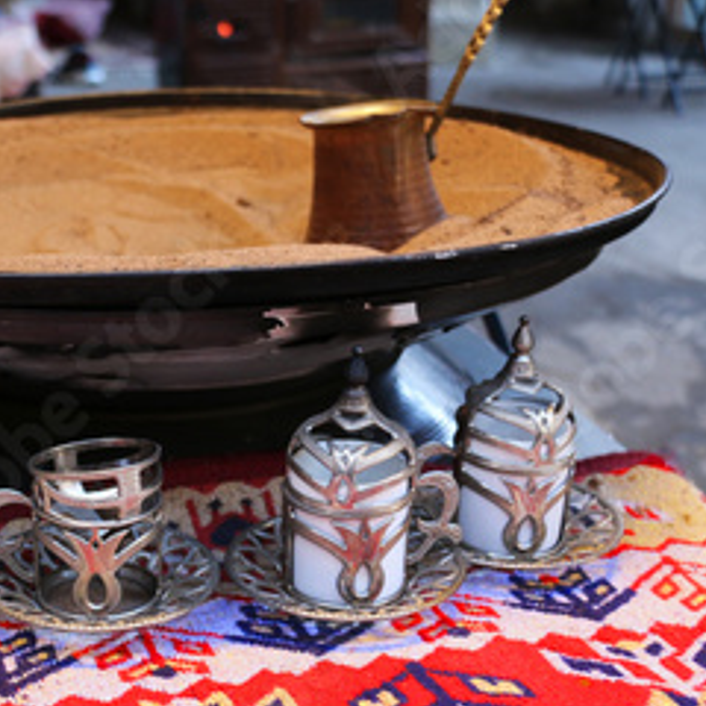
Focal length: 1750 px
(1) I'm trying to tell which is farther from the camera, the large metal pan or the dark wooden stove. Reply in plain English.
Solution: Looks like the dark wooden stove.
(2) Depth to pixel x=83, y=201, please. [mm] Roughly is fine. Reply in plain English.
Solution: Approximately 1267 mm.
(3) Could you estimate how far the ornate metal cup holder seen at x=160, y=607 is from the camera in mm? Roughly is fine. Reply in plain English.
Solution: I'd say 887 mm.
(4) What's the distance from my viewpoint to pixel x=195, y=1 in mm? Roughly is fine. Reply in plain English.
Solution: Pixel x=195, y=1 sits about 3705 mm away.
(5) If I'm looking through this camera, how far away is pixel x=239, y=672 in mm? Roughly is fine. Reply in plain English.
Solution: The camera is 876 mm from pixel x=239, y=672.
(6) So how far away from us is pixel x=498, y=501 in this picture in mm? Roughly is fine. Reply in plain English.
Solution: Depth: 918 mm.
